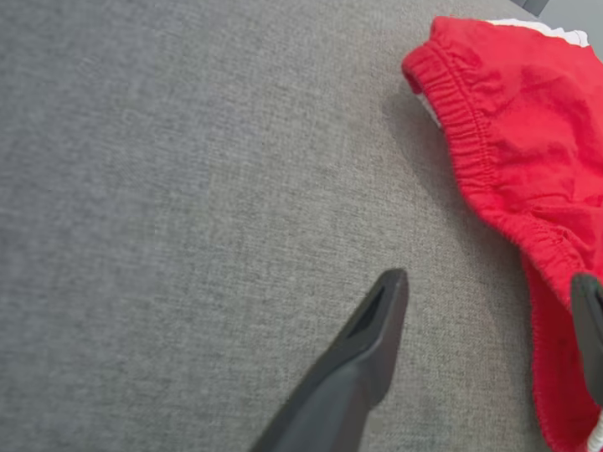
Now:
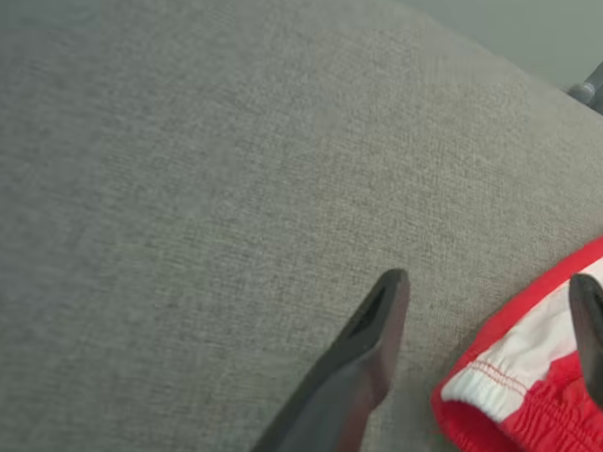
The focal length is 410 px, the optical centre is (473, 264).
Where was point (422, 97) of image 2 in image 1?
out of view
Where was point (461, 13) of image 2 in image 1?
out of view
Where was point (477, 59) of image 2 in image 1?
out of view
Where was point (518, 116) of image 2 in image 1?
out of view
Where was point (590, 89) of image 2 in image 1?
hidden
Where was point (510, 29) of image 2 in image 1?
out of view
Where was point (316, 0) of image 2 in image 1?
out of view
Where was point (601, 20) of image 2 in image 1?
out of view
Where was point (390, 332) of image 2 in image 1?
on the gripper
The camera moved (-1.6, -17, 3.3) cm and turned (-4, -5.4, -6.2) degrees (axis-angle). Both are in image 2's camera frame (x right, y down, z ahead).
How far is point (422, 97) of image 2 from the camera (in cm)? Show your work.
In image 1: out of view, so can't triangulate
Depth ≈ 22.3 cm
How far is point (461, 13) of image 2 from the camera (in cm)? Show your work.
In image 1: out of view, so can't triangulate
Depth ≈ 53.2 cm
